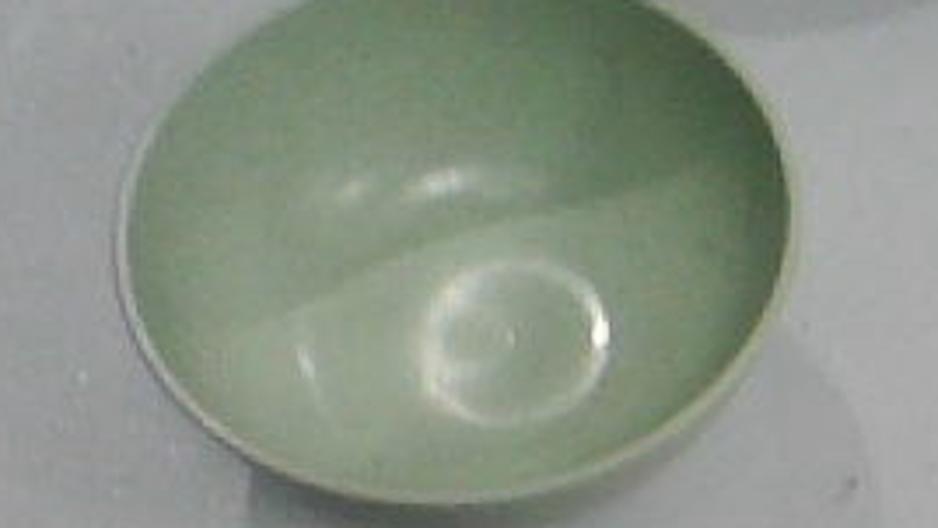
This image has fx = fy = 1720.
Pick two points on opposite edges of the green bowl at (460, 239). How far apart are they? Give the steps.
Physical span ≈ 13.5 cm
Edge pixels: (124, 234), (789, 234)
Span in pixels = 789 - 124 = 665 px
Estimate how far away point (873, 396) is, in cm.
39.2
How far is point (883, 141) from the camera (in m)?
0.43
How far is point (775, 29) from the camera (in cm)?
44.3
